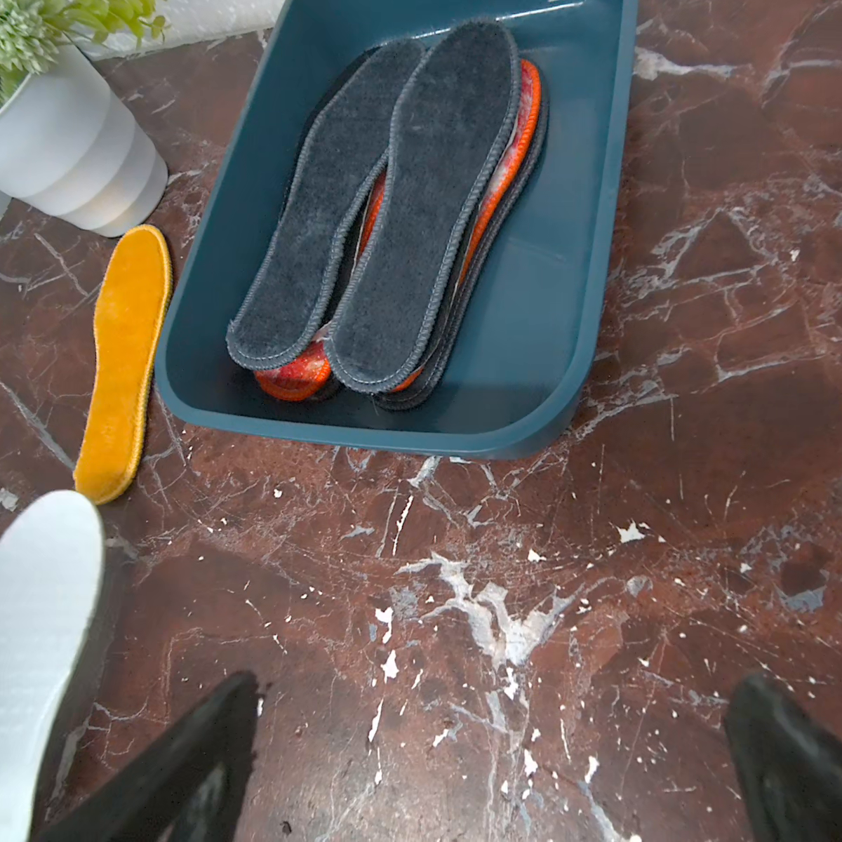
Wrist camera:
Input: Counting the marble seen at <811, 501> and the white insole seen at <35, 594>, how many lie further left in the image than the white insole seen at <35, 594>: one or none?
Output: none
Input: If I put my fingers on the right side of the white insole seen at <35, 594>, from the camera's view, are they between the white insole seen at <35, 594> and the marble?
Output: yes
